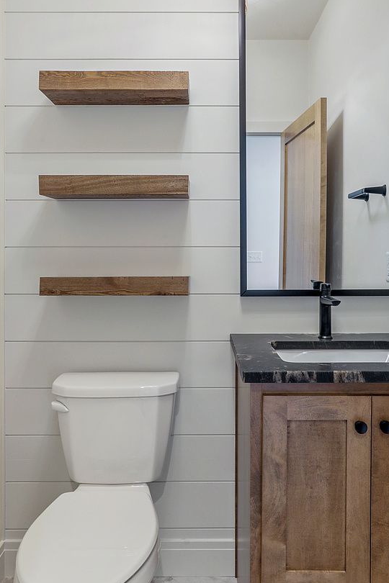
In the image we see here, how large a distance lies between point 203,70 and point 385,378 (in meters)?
1.25

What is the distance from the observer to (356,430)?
1.45 metres

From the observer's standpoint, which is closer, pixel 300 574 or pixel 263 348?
pixel 300 574

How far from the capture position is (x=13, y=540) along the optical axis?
6.91 feet

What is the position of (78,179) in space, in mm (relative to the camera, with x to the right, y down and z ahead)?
(-394, -382, 1863)

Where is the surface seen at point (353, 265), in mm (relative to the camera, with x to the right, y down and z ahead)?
(580, -99, 2010)

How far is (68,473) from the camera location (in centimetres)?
201

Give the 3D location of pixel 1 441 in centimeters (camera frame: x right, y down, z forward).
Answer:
(-71, 55, 208)

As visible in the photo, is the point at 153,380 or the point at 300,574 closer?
the point at 300,574

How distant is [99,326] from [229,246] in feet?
1.84

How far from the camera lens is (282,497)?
1.47 m

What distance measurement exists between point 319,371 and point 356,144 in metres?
0.93

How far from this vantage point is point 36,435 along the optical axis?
2.09 meters

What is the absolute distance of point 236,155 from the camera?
200 centimetres

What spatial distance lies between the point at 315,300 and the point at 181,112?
0.85 meters

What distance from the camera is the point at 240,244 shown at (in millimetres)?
2009

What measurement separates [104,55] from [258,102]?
0.59 m

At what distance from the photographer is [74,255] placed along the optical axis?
203 centimetres

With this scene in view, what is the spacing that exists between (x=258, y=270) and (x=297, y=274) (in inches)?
5.6

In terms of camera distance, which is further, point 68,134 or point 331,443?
point 68,134

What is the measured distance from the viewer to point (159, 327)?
205 cm
